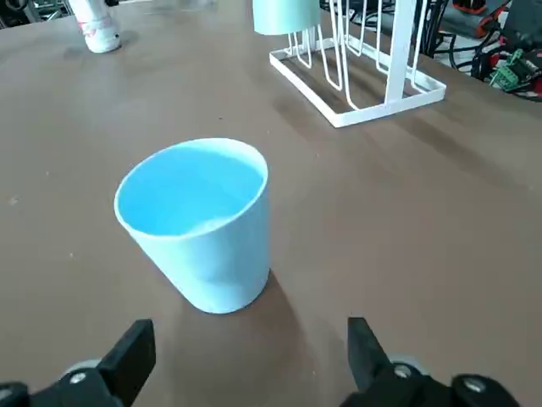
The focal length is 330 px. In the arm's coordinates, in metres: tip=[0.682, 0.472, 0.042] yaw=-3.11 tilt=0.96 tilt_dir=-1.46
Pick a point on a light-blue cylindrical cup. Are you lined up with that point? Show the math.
Light-blue cylindrical cup: at (192, 205)
Where the gripper would land if lowered straight down: (264, 353)
Error right in the picture: about -0.043 m
Error up in the picture: about 0.079 m
Picture right, in the arm's axes = (cos(yaw), sin(yaw)) = (cos(-3.11), sin(-3.11)) = (-1.000, -0.032)
Picture up, in the arm's axes = (-sin(yaw), cos(yaw)) = (0.032, -1.000)
Move = error right * picture right + error up * picture up = -0.043 * (-1.000, -0.032) + 0.079 * (0.032, -1.000) = (0.046, -0.078) m
Target = tip + move = (0.682, 0.472) + (0.046, -0.078) = (0.728, 0.394) m
Distance to move = sqrt(0.046^2 + (-0.078)^2) = 0.091 m
Lined up (within 0.02 m)? 0.091 >= 0.02, so no
